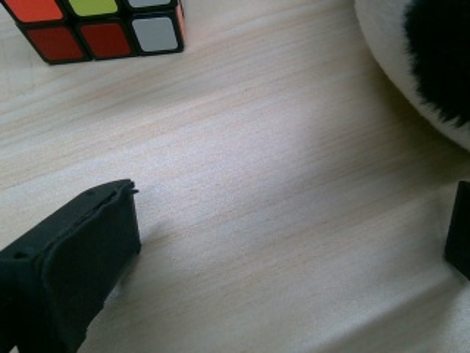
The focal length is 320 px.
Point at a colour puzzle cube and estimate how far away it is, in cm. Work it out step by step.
Location: (77, 31)
Opposite edges: (22, 32), (184, 32)
Size in pixels = 184 - 22 = 162 px
Actual size ≈ 5.7 cm
Distance = focal length * actual size / size in pixels = 320 * 5.7 / 162 = 11.3 cm
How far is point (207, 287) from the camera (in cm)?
9.2
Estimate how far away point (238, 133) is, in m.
0.11
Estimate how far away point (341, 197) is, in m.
0.10
